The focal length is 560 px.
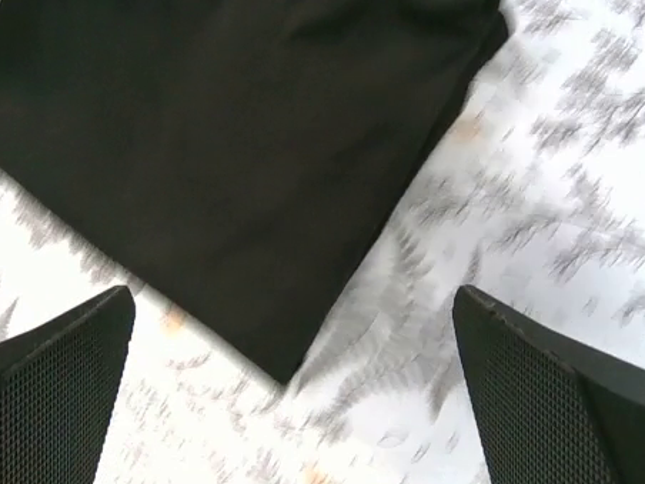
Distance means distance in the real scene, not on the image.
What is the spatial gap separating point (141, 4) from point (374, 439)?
0.245 m

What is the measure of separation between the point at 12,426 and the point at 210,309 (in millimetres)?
201

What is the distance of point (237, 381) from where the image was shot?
0.948 ft

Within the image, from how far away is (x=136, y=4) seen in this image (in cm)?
28.2

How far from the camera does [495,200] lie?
0.794 ft

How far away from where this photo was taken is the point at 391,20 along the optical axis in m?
0.227

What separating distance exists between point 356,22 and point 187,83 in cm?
9.3

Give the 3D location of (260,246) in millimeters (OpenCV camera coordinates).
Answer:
(-31, 2, 274)

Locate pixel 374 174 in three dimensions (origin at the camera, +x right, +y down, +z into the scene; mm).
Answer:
(23, -30, 247)

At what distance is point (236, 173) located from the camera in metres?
0.275

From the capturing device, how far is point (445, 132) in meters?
0.244

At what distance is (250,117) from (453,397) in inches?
6.27

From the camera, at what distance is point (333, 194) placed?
0.846 feet

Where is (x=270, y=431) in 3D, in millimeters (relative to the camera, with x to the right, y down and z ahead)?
(-26, 95, 283)

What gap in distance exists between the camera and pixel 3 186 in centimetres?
34.1

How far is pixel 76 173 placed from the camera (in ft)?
1.001

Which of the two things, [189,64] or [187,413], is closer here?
[189,64]

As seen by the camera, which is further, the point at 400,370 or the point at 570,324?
the point at 400,370

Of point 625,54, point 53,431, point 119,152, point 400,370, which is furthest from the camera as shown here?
point 119,152

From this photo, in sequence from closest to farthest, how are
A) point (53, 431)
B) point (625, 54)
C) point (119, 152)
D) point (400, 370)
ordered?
point (53, 431) → point (625, 54) → point (400, 370) → point (119, 152)

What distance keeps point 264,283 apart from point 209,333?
44 millimetres

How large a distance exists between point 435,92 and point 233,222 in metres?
0.116

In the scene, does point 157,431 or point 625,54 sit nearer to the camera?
point 625,54
